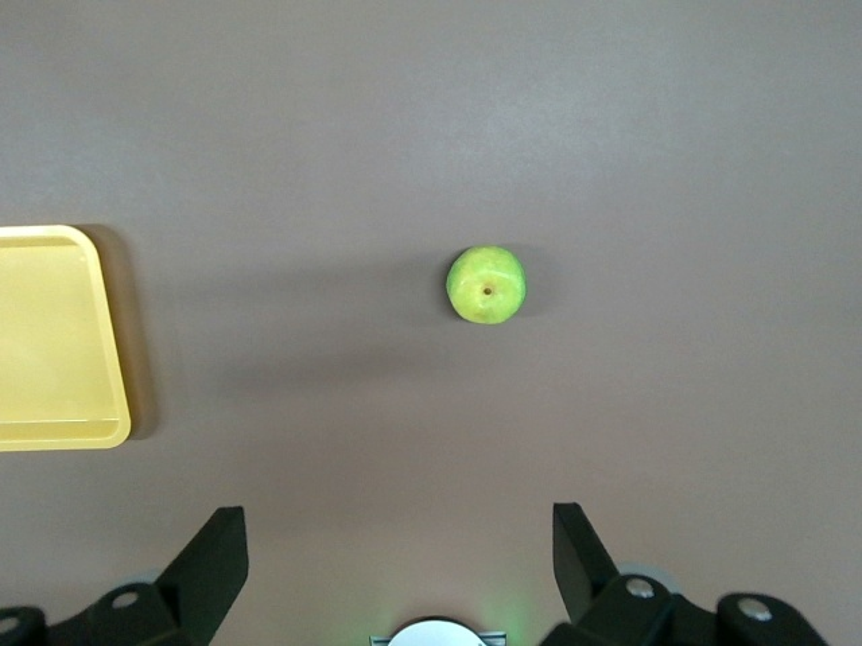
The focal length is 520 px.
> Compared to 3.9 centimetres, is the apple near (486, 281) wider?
yes
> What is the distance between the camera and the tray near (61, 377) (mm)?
That's 626 millimetres.
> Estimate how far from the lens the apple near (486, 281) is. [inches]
Estimated at 20.4 inches.
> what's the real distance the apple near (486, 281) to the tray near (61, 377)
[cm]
Roughly 52.6 centimetres in a straight line.
